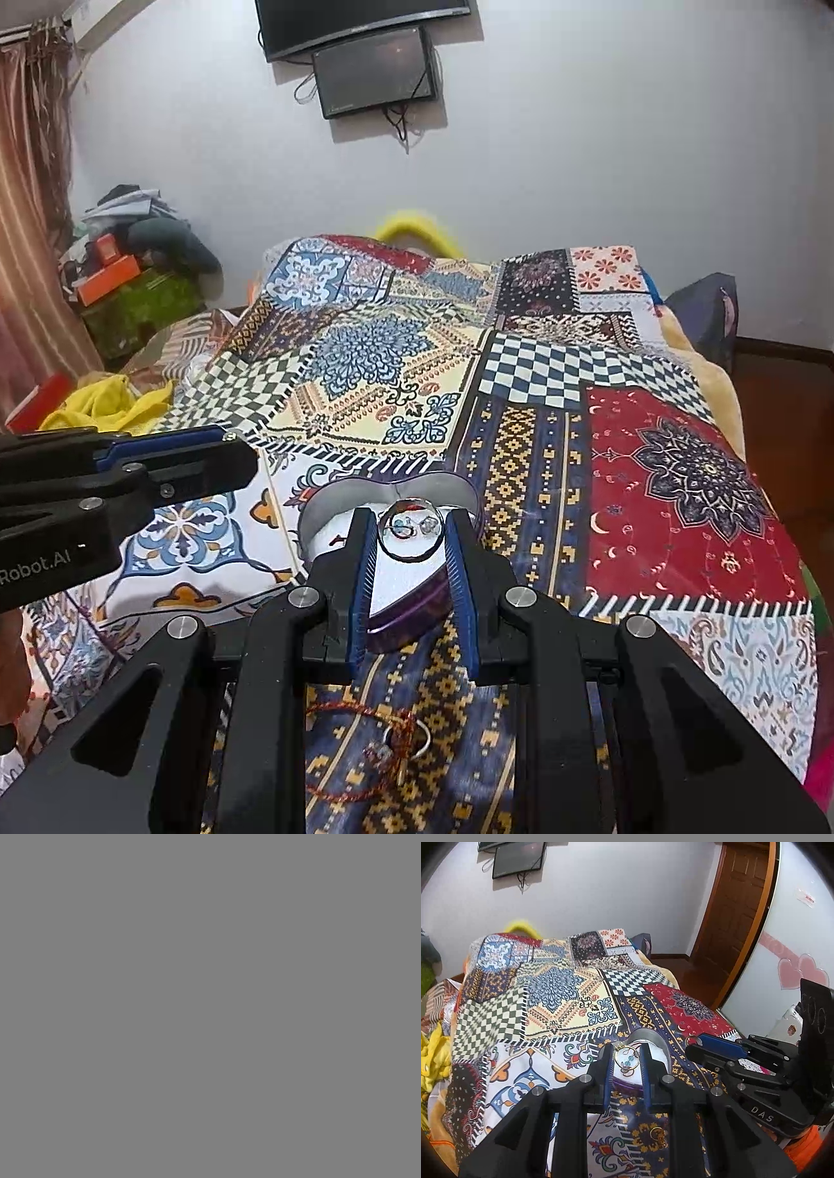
(1) Need depth of the spot at pixel 536,1123 from the camera.
A) 45 mm B) 26 mm C) 79 mm
Solution: A
(2) Need depth of the patchwork cloth located at 550,1002 from the camera.
A) 267 mm B) 176 mm
Solution: A
(3) Need depth of the wooden door located at 738,907 from the camera.
A) 2427 mm B) 5046 mm C) 1168 mm
Solution: C
(4) Need depth of the open heart-shaped jewelry box located at 655,1039 from the camera.
A) 231 mm B) 152 mm C) 100 mm
Solution: A
(5) Need depth of the spot at pixel 539,984 from the camera.
A) 287 mm B) 970 mm C) 528 mm D) 156 mm
Solution: A
